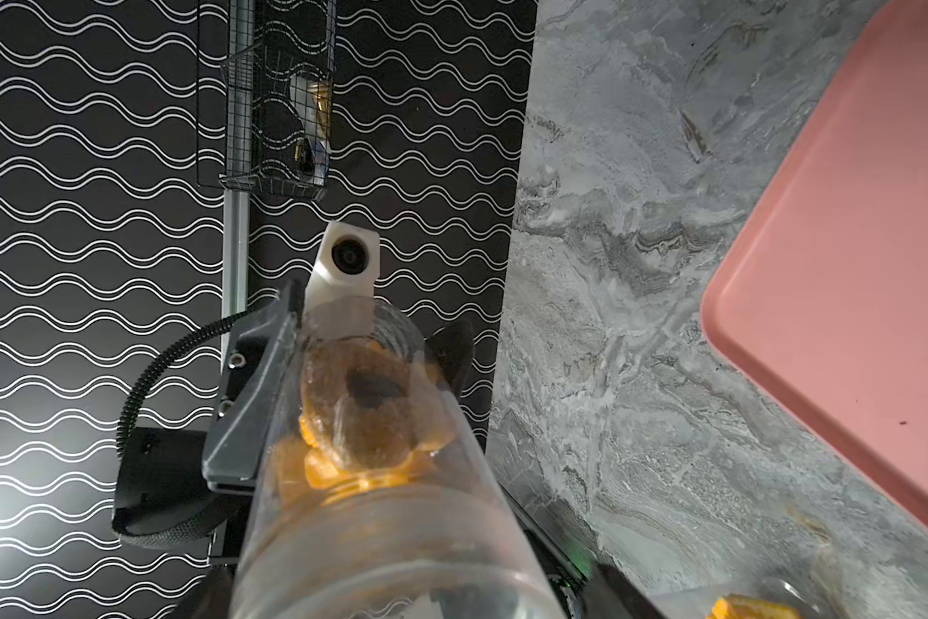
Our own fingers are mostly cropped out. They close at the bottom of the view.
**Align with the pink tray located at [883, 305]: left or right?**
Right.

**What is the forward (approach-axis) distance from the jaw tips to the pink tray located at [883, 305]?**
16.8 cm.

